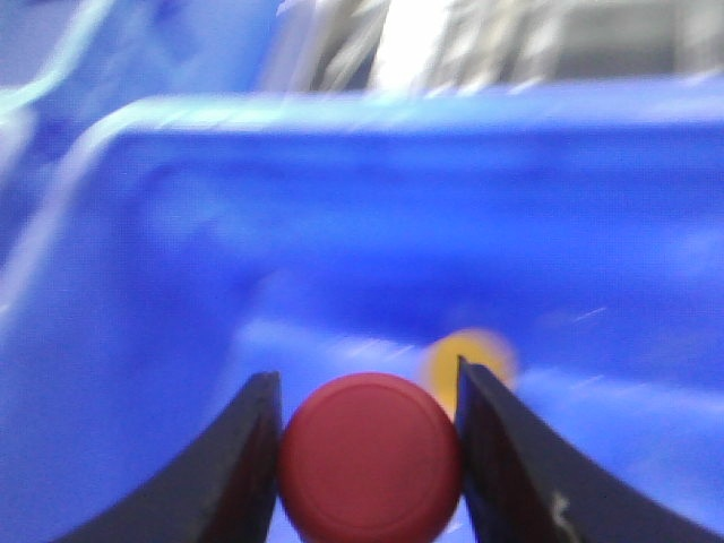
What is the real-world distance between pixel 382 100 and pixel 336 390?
13.5 centimetres

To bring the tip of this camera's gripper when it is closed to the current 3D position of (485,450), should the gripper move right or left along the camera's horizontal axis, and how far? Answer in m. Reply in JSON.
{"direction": "right", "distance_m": 0.018}

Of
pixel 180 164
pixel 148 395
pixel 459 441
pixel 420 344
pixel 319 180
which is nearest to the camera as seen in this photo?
pixel 459 441

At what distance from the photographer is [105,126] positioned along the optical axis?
273mm

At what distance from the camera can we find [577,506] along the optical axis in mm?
67

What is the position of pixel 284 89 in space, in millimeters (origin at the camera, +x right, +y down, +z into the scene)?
(-62, -140, 465)

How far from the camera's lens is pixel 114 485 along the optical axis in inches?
11.64

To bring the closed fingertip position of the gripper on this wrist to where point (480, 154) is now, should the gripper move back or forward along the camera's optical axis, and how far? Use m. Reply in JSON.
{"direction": "forward", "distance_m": 0.099}

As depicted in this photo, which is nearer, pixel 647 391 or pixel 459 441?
pixel 459 441

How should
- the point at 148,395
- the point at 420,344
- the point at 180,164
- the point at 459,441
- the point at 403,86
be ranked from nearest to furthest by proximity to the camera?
the point at 459,441
the point at 180,164
the point at 148,395
the point at 420,344
the point at 403,86

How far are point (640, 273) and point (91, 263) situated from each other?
26.6 cm

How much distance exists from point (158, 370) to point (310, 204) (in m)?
0.131

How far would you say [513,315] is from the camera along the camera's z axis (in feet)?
1.076

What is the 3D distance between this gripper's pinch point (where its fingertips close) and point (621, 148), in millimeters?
137

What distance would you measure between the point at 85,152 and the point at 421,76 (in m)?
0.260

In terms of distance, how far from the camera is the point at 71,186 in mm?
262

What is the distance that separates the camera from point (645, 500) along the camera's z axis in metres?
0.069

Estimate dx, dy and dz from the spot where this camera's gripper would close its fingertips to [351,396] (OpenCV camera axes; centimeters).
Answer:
(-0.5, -0.2, 0.4)

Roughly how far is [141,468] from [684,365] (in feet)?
0.971

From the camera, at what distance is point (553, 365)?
0.311 m

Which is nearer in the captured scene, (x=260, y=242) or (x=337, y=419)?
(x=337, y=419)

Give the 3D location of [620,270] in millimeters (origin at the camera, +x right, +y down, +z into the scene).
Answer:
(128, 6, 275)

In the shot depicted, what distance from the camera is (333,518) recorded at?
0.105 m

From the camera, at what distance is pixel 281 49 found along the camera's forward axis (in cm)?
48.7

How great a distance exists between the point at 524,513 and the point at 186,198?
0.273 metres

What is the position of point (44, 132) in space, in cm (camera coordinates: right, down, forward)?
(-17.4, -7.0, 31.1)

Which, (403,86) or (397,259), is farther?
(403,86)
